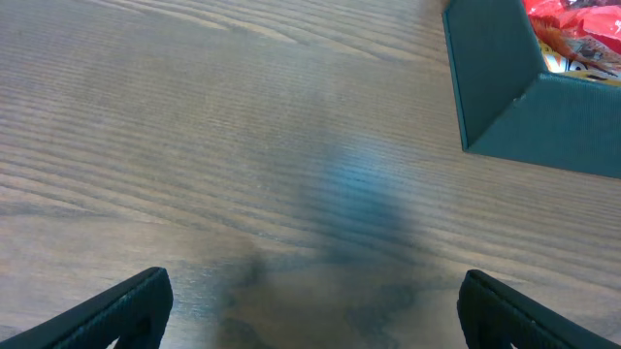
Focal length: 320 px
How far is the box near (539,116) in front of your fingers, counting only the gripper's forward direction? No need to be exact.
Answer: approx. 12 cm
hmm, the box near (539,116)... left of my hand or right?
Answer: right
